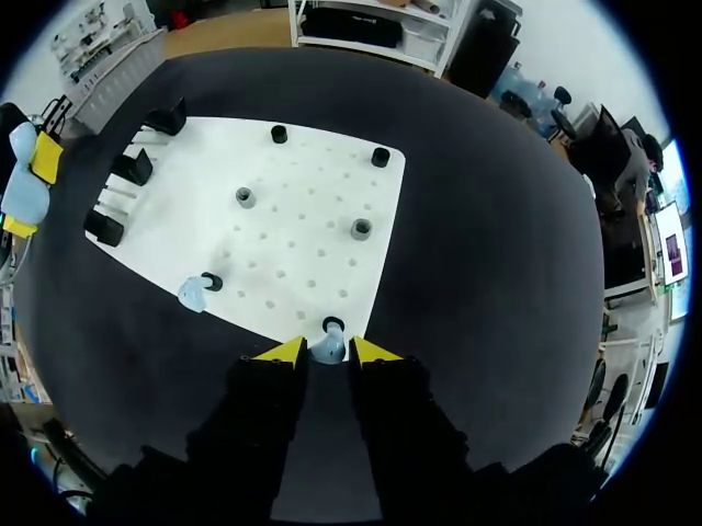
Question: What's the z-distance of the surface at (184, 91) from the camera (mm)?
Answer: 195 mm

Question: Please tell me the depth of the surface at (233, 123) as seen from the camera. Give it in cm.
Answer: 17.2 cm

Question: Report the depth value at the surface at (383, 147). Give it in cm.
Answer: 17.0 cm

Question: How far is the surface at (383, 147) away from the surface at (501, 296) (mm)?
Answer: 153 mm

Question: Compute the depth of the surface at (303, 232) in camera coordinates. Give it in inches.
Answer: 5.9 in

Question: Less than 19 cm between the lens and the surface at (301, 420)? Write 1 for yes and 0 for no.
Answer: 1

